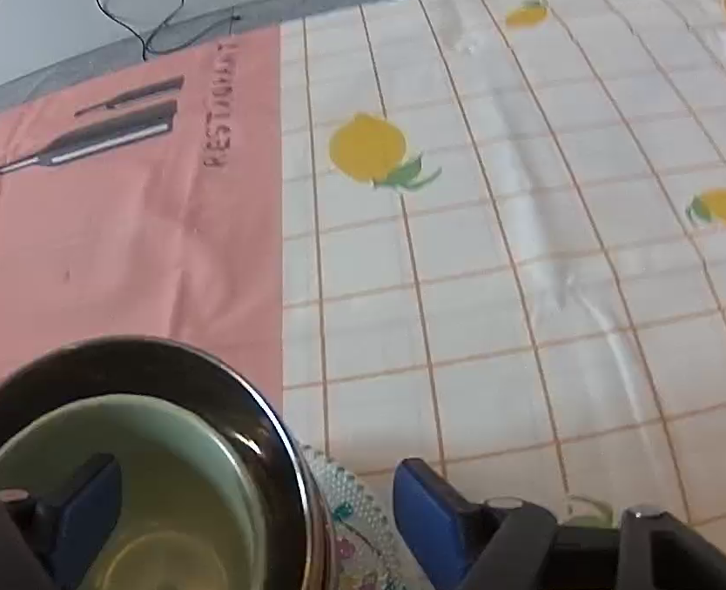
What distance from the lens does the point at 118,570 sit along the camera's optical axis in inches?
7.28

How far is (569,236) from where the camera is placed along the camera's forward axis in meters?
0.328

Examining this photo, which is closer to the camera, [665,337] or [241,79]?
[665,337]

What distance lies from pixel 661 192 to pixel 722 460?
155mm

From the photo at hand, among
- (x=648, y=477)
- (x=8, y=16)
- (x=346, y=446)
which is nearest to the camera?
(x=648, y=477)

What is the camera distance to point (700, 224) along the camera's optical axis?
1.038 ft

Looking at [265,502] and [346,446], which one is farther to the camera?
[346,446]

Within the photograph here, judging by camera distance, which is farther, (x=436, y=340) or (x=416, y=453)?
(x=436, y=340)

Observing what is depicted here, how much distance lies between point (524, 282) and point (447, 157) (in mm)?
102

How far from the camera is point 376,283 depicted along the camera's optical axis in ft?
1.094

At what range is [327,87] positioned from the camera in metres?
0.446

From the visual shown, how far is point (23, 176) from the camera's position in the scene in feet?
1.515

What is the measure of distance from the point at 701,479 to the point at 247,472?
0.635ft

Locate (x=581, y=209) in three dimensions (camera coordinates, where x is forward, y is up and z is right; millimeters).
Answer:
(337, 46, 119)

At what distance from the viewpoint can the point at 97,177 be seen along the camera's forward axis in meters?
0.438

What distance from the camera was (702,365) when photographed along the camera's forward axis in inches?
10.62

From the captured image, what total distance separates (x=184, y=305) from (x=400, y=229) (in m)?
0.125

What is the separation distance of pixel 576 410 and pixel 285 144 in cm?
25.1

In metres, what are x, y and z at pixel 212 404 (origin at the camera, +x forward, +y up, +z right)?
(0.171, -0.029, -0.040)

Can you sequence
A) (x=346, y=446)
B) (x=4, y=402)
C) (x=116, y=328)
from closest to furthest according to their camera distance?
(x=4, y=402) < (x=346, y=446) < (x=116, y=328)

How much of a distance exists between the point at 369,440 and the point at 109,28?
58.71 inches

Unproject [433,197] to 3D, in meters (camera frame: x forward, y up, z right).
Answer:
(0.362, 0.054, 0.040)

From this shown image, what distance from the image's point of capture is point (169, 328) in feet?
1.115
